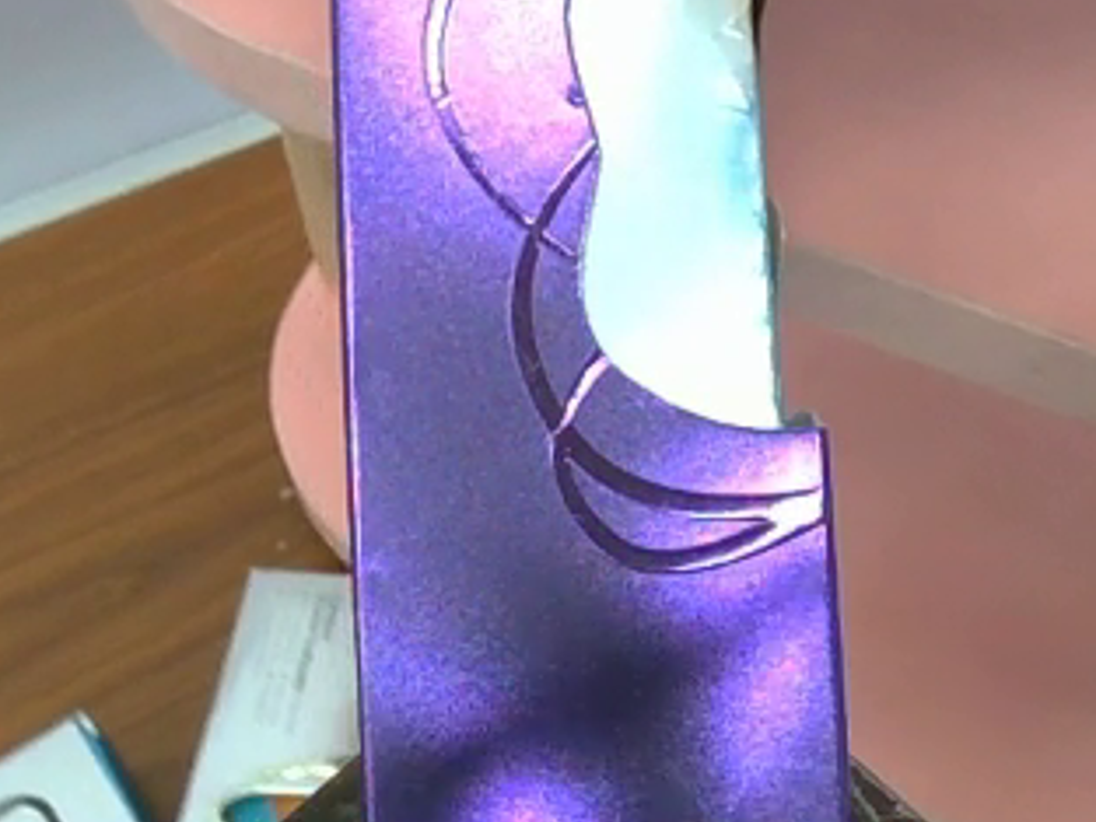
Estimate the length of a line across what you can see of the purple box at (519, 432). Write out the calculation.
Physical size ~ 3.5 cm
Edge pixels: (353, 439), (744, 423)
Size in pixels = sqrt((744 - 353)**2 + (439 - 423)**2) = 391 px
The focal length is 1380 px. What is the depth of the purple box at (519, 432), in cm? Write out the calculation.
Depth = focal length * physical size / size in pixels = 1380 * 3.5 / 391 = 12.4 cm
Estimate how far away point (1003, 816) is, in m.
0.33
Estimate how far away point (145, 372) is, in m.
0.43
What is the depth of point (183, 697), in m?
0.37
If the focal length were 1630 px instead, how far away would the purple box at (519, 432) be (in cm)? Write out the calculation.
Depth = focal length * physical size / size in pixels = 1630 * 3.5 / 391 = 14.6 cm
